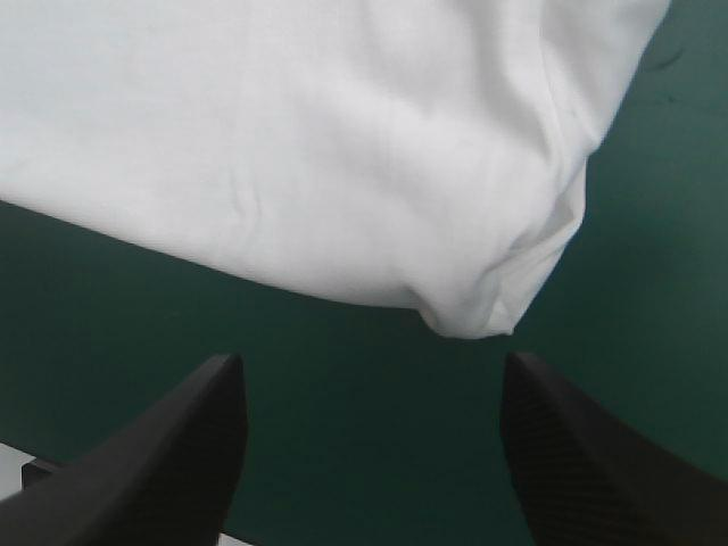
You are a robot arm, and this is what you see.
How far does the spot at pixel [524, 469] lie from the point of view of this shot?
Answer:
0.107 m
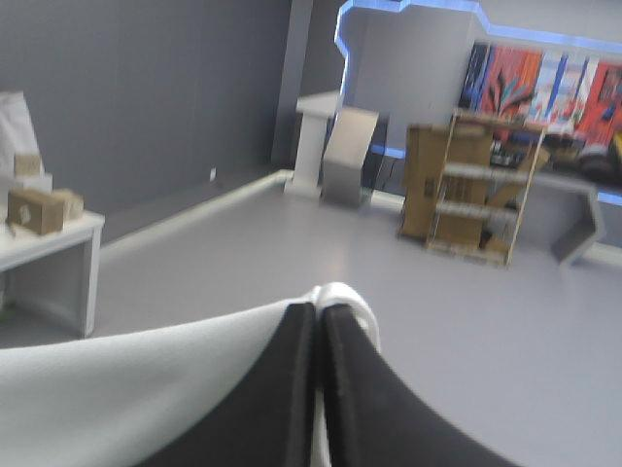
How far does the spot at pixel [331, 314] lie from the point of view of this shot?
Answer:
0.109 m
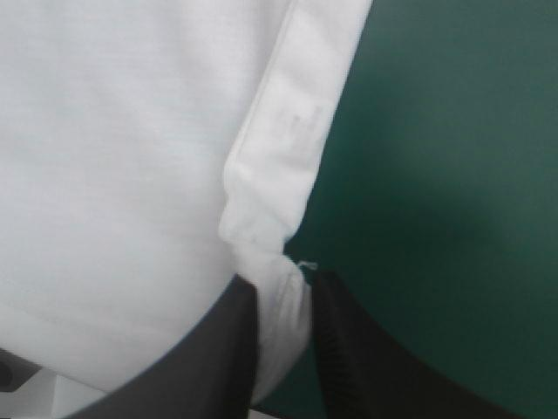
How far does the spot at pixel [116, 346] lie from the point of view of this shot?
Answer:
0.159 m
